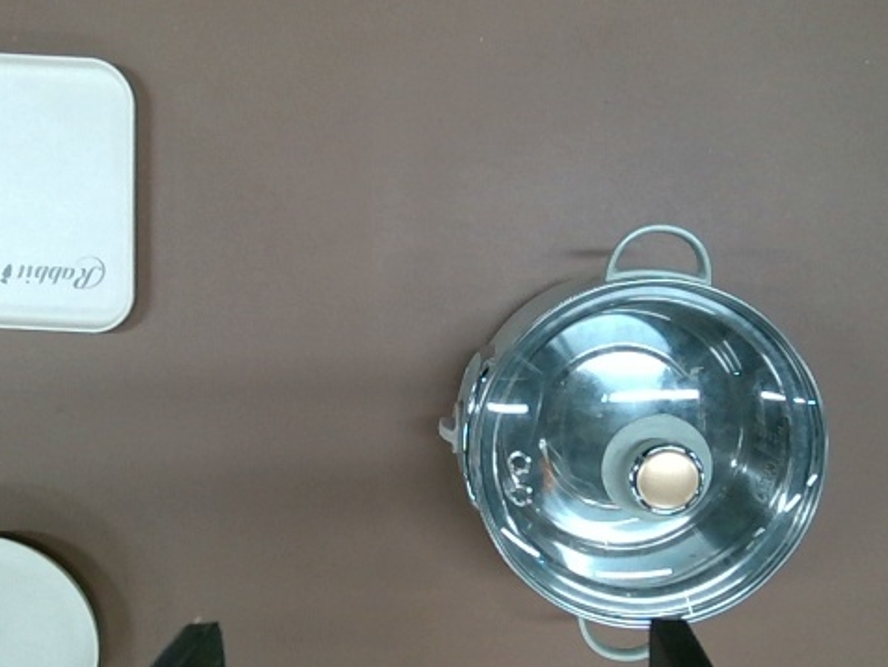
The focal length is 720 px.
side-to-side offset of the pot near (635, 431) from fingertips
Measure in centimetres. 10.9 to the right
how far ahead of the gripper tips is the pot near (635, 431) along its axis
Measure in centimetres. 29.3
